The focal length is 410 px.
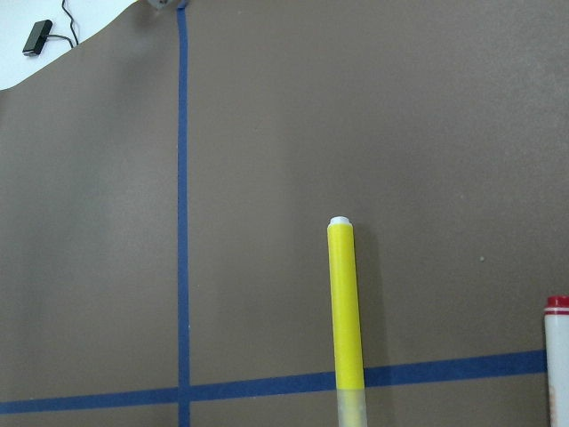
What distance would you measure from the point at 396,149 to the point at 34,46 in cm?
80.8

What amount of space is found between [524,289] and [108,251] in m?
0.316

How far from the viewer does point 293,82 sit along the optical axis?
12.47 inches

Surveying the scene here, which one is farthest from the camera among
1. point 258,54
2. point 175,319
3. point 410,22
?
point 258,54

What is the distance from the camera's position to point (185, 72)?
0.384m

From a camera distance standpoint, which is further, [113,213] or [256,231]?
[113,213]

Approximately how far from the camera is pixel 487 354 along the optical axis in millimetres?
203

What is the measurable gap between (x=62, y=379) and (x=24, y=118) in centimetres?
33.8

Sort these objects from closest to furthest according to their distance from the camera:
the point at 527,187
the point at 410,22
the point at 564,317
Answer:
the point at 564,317 < the point at 527,187 < the point at 410,22

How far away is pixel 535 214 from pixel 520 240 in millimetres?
15

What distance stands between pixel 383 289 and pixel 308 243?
0.192 ft

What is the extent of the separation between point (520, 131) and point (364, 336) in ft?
0.472

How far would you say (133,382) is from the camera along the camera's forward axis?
305mm

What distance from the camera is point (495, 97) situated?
23.9 cm

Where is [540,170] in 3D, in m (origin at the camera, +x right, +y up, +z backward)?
(0.135, 0.022, -0.216)

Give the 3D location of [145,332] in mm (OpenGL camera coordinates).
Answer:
(-106, -92, -314)

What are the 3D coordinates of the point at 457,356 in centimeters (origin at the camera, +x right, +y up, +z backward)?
(8.8, -7.4, -21.0)

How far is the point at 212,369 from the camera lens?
276 millimetres

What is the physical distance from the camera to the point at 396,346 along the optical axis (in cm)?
22.5

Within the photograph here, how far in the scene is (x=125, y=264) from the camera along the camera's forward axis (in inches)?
13.63

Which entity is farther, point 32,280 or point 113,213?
point 32,280

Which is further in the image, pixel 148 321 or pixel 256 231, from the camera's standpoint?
pixel 148 321

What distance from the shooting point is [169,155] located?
0.361m
